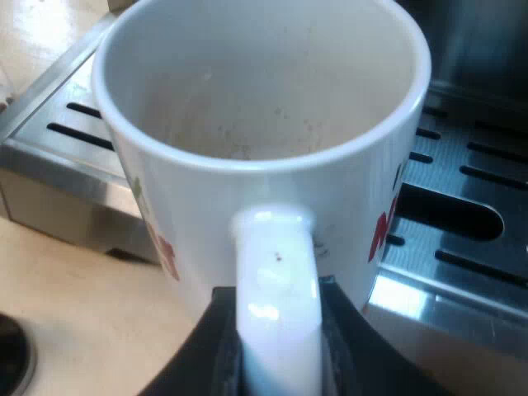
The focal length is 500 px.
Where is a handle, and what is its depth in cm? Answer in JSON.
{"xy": [277, 285], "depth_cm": 9.8}
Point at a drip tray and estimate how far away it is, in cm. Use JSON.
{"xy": [448, 304], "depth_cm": 19.0}
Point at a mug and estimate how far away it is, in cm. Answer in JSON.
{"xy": [261, 119], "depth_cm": 18.5}
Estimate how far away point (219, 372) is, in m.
0.077
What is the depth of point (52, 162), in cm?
23.4
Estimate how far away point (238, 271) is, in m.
0.103
